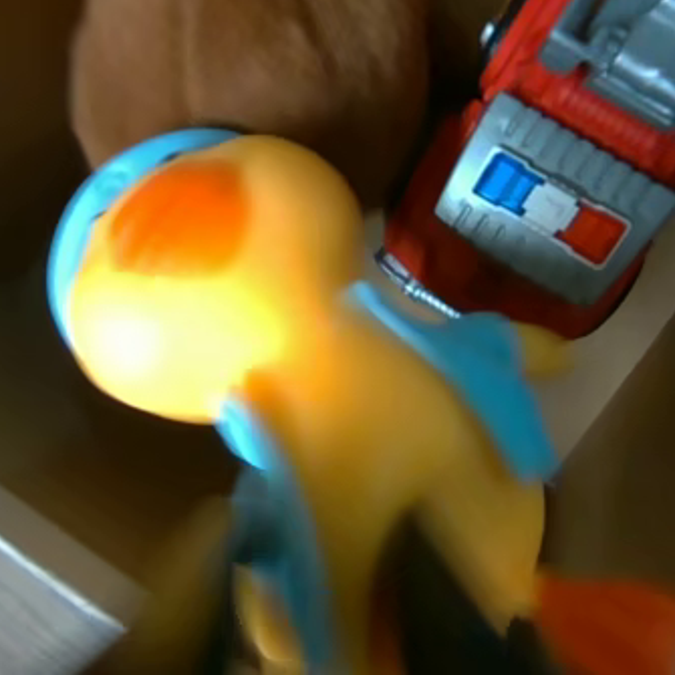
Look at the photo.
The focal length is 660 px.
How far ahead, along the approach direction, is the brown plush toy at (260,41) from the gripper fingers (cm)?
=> 5.8 centimetres
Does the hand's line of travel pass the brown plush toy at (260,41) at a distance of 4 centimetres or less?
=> nope
